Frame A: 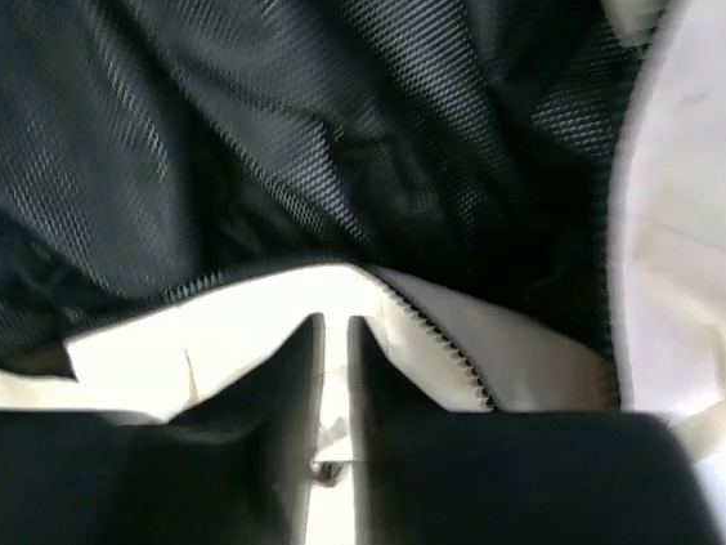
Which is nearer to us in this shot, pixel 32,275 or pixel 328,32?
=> pixel 328,32
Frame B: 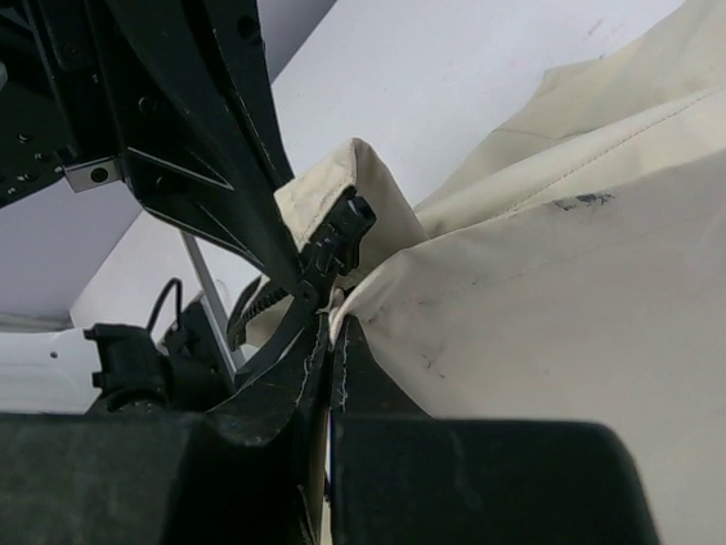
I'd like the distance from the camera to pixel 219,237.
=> ~0.151 m
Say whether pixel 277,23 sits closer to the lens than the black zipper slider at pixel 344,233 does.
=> no
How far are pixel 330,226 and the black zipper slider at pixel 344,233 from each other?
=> ~0.004 m
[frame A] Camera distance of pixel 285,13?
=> ~0.163 m
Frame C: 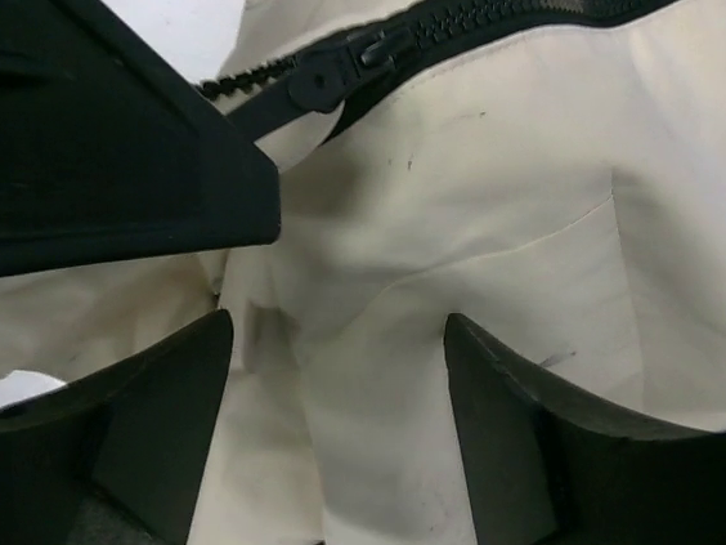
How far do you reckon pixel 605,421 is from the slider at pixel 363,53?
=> ~0.098 m
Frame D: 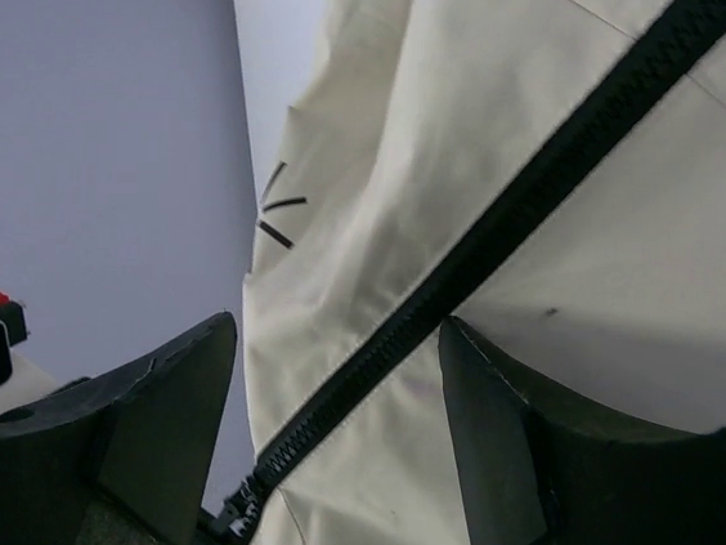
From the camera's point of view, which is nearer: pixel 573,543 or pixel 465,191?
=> pixel 573,543
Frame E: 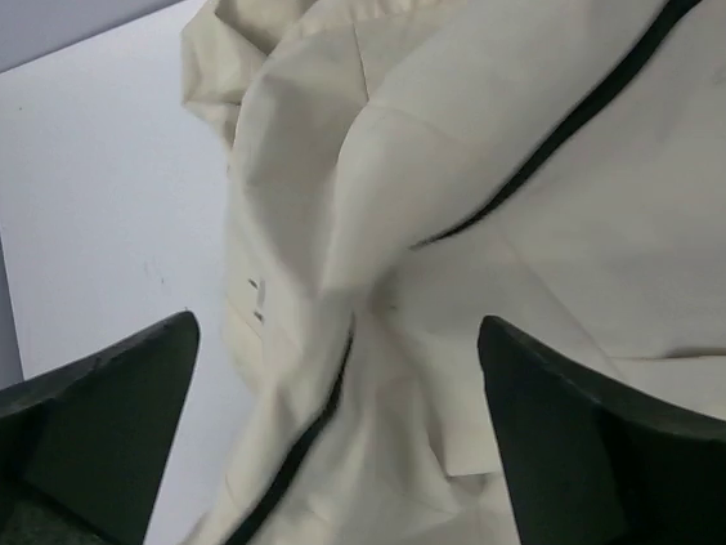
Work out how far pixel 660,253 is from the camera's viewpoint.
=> ~0.266 m
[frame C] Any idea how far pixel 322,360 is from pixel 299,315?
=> ~0.018 m
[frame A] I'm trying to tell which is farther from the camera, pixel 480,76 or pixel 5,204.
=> pixel 5,204
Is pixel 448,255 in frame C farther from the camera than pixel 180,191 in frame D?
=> no
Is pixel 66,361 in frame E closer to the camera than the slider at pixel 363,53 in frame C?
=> no
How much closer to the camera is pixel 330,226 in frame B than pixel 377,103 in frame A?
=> 0.047 m
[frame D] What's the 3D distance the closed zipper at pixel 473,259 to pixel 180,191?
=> ~0.651 m
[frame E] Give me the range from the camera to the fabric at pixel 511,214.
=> ~0.269 m
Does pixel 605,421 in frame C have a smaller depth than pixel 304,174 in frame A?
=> yes
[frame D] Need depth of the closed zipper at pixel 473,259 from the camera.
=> ~0.140 m
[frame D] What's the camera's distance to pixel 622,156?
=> ~0.124 m
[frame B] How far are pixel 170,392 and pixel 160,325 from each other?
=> ~0.178 m
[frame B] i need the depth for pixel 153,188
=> ~0.160 m
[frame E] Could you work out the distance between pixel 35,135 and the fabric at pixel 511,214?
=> ~0.569 m
